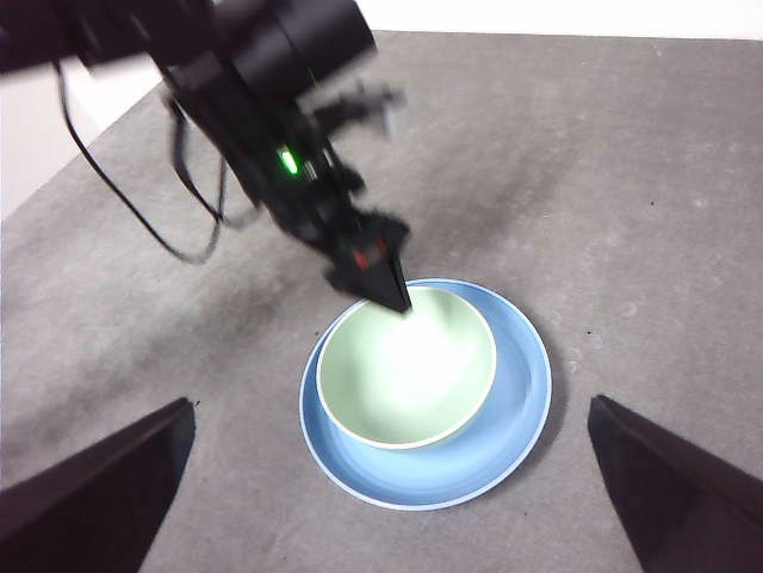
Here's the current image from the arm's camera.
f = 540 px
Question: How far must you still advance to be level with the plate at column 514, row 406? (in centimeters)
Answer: The forward offset of the plate at column 514, row 406 from the gripper's fingertips along the approach axis is 25.4 centimeters.

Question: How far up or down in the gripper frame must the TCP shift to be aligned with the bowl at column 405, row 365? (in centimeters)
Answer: The TCP, moving up or down in the gripper's frame to center on the bowl at column 405, row 365, needs to go 15.4 centimeters down.

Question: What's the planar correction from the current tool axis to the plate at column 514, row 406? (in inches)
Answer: Aligning the claw with the plate at column 514, row 406 in the gripper's frame takes 3.8 inches to the right and 6.6 inches down.

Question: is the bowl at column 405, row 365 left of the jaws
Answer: Nope.

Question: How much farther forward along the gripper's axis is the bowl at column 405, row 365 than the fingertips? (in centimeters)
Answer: To be level with the bowl at column 405, row 365, the gripper must still advance 29.0 centimeters.

